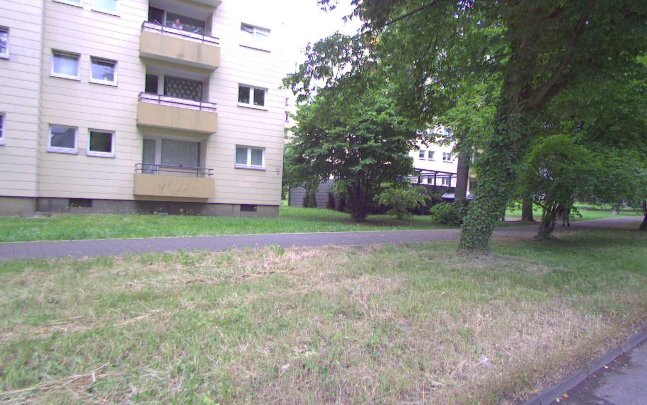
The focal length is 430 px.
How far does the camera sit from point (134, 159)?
16726 mm

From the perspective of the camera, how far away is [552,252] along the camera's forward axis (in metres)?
10.1

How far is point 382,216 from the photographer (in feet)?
74.6

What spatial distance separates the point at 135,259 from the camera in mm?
7042

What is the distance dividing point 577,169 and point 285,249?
712cm

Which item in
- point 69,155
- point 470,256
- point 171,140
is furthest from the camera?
point 171,140

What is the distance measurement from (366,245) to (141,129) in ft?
36.6

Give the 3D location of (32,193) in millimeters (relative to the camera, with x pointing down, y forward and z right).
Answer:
(-292, 13769, -9545)

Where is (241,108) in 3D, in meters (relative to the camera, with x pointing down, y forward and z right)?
(-4.01, 18.97, -3.64)

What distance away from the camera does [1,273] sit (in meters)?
5.29

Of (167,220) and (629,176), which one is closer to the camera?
(629,176)

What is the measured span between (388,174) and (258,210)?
606 cm

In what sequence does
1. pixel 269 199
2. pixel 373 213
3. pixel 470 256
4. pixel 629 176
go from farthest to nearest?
pixel 373 213, pixel 269 199, pixel 629 176, pixel 470 256

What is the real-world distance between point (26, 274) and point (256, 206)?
47.6 feet

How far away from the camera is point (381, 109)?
59.9 ft

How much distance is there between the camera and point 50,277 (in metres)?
5.18

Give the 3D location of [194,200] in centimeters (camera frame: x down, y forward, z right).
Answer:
(-8, 1800, -544)

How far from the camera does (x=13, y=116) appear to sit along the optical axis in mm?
13432

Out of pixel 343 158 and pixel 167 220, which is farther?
pixel 343 158

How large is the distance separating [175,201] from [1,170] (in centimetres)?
602

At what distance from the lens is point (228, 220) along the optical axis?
1566cm

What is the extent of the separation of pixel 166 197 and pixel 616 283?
15253 mm

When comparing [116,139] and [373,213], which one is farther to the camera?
[373,213]
